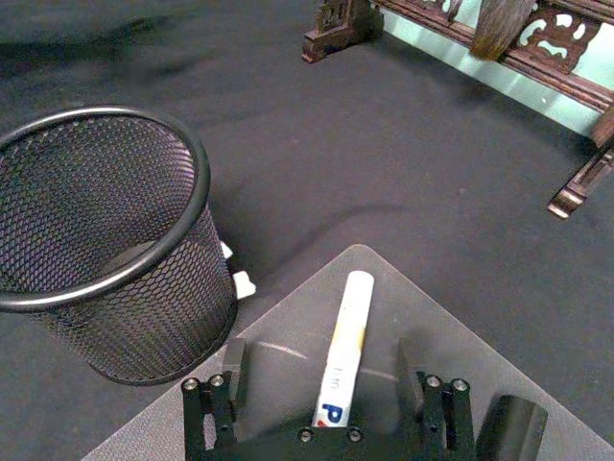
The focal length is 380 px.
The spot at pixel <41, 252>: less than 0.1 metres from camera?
No

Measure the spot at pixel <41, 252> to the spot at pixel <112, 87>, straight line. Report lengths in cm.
21.6 centimetres

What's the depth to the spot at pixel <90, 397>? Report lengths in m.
0.175 metres

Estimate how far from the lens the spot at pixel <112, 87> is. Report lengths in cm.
32.4 centimetres

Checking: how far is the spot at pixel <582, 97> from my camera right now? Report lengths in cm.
24.5 centimetres

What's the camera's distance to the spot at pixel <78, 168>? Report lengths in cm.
16.2 centimetres

